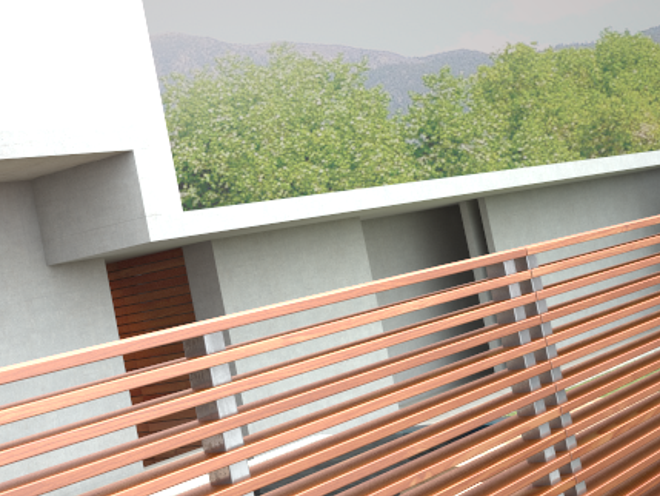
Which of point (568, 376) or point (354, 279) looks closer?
point (568, 376)

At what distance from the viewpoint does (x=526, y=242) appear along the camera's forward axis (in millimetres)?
23064

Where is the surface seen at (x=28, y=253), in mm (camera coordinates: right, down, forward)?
(-3116, 59, 13913)

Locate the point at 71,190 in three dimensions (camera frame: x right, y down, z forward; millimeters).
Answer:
(-2647, -587, 13775)

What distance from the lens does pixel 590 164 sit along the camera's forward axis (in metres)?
22.0

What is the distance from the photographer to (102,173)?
13515 millimetres

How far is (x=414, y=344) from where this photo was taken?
2245 centimetres

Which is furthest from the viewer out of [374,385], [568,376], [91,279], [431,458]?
[374,385]

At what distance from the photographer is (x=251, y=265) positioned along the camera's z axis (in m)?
16.9

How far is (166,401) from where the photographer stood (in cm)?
345

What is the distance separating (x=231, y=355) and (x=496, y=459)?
147 centimetres

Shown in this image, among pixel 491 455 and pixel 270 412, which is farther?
pixel 491 455

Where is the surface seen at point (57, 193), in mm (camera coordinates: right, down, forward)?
(-2814, -561, 13895)

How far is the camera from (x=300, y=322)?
1753 centimetres

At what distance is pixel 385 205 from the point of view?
55.2 ft

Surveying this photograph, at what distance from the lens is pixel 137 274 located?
17446 mm

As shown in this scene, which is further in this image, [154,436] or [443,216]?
[443,216]

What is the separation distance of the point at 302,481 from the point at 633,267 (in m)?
2.44

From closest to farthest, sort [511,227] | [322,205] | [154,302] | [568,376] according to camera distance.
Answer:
[568,376] → [322,205] → [154,302] → [511,227]

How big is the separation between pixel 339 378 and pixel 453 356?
763 inches

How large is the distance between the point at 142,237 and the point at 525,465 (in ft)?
28.5

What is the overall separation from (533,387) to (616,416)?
0.87m

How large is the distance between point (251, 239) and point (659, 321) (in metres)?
11.2
